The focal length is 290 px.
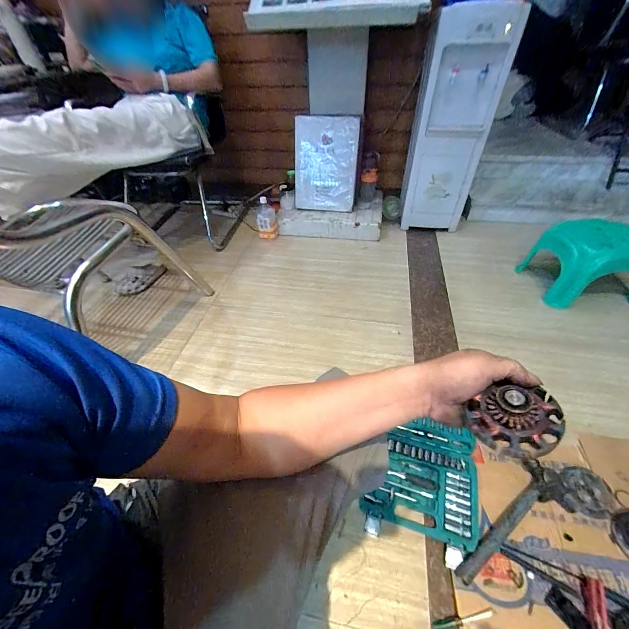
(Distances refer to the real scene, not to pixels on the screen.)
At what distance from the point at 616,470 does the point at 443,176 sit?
1.29 m

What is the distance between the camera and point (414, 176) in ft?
5.09

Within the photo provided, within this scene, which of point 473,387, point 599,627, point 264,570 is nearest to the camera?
point 473,387

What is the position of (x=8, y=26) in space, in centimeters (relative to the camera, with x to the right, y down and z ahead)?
(-109.7, -103.2, 104.4)

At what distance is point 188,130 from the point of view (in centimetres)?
105.7

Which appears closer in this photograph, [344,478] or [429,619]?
[344,478]

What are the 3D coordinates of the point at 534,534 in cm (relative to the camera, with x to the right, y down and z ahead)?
(47.3, 47.3, 62.7)

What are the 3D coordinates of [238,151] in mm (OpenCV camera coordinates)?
(-447, -966, 1725)

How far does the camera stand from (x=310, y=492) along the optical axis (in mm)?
348

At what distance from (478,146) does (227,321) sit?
4.486 feet

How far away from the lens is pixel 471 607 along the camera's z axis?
55.1cm

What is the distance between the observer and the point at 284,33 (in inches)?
43.92

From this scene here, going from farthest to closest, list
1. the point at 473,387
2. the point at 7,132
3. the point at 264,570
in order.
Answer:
the point at 7,132, the point at 264,570, the point at 473,387

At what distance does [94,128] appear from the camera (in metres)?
0.90

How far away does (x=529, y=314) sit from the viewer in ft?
3.70

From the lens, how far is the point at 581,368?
37.20 inches

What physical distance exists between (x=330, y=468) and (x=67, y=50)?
66.47 inches

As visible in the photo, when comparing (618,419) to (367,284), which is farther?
(367,284)

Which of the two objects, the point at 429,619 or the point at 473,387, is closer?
the point at 473,387

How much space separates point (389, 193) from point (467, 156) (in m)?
0.49

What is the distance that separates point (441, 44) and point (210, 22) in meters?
0.93

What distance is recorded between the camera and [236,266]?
4.630 feet

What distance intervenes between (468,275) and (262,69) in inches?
53.66
